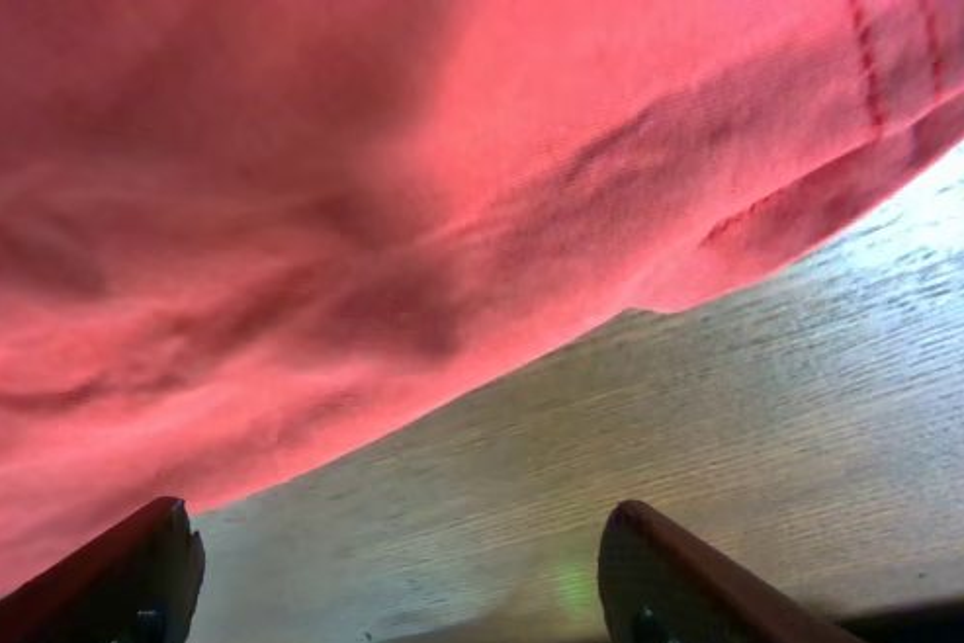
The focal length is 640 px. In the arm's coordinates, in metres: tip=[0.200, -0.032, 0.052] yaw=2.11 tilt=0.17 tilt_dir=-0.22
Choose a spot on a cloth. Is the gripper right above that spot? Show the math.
Cloth: at (188, 227)
Spot straight below the gripper: (431, 353)
Error right in the image ≈ -0.056 m
Error up in the image ≈ 0.028 m
Image right, in the arm's axes = (cos(yaw), sin(yaw)) = (cos(2.11), sin(2.11)) = (-0.513, 0.858)
Image up, in the arm's axes = (-sin(yaw), cos(yaw)) = (-0.858, -0.513)
Move = error right * image right + error up * image up = -0.056 * (-0.513, 0.858) + 0.028 * (-0.858, -0.513) = (0.005, -0.062) m
New position = tip + move = (0.200, -0.032) + (0.005, -0.062) = (0.205, -0.094) m
Length of the move = sqrt(0.005^2 + (-0.062)^2) = 0.062 m
Lined up (within 0.02 m)? 0.062 >= 0.02, so no
